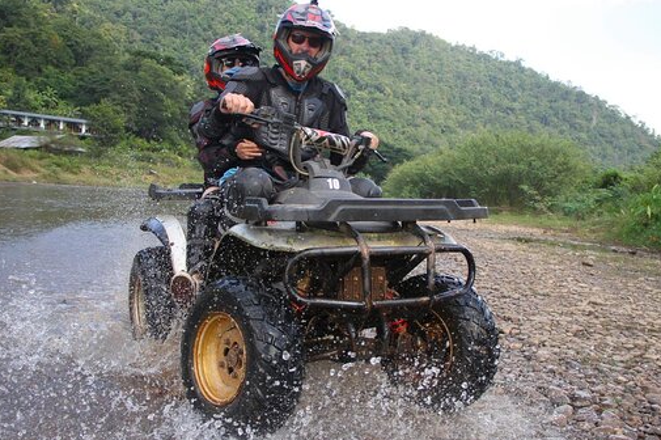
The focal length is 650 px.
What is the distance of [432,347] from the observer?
150 inches

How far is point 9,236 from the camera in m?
11.0

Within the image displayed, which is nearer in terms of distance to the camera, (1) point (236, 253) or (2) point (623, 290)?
(1) point (236, 253)

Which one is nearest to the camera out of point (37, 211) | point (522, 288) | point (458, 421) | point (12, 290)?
point (458, 421)

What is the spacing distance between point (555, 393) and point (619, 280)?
5.86 m

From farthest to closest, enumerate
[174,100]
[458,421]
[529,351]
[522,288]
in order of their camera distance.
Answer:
[174,100] > [522,288] > [529,351] > [458,421]

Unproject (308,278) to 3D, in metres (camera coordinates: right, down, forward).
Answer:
(-0.12, 0.32, 3.54)

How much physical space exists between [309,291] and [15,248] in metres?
7.69

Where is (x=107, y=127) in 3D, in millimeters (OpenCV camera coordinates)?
(-20401, -8483, 59992)

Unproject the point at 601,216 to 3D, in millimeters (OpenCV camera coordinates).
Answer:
(8709, -106, 20623)

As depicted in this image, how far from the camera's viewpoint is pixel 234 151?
459 centimetres

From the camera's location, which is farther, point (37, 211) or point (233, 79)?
point (37, 211)

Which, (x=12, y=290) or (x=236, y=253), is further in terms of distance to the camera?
(x=12, y=290)

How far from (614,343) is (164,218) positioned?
3.99 metres

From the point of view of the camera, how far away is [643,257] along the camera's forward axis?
12.4 metres

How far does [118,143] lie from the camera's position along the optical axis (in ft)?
195

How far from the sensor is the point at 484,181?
113 ft

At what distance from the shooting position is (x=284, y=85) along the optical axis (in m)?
4.43

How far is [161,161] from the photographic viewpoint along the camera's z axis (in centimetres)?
5734

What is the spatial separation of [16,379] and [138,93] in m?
68.1

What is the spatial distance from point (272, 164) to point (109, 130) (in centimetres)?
5988

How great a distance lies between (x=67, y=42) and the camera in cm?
8005

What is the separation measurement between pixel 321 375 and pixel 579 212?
21.3m
